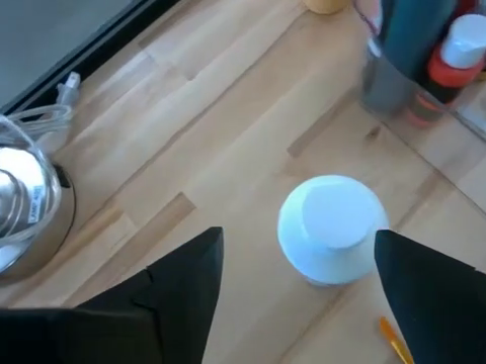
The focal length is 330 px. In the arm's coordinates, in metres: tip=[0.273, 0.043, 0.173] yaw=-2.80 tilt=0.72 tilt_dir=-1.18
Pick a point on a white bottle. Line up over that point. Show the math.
White bottle: pixel (330, 228)
Spot straight below the gripper: (298, 255)
Offset right in the picture ≈ 0.012 m
Offset up in the picture ≈ 0.007 m
Picture right, in the arm's axes = (cos(yaw), sin(yaw)) = (cos(-2.80), sin(-2.80)) = (-0.942, -0.335)
Picture up, in the arm's axes = (-sin(yaw), cos(yaw)) = (0.335, -0.942)
Move = offset right × picture right + offset up × picture up = 0.012 × (-0.942, -0.335) + 0.007 × (0.335, -0.942) = (-0.009, -0.011) m
New position = tip + move = (0.273, 0.043) + (-0.009, -0.011) = (0.264, 0.032) m
Distance to move = √((-0.009)² + (-0.011)²) = 0.014 m
Lined up already (within 0.02 m)? 0.014 < 0.02, so yes
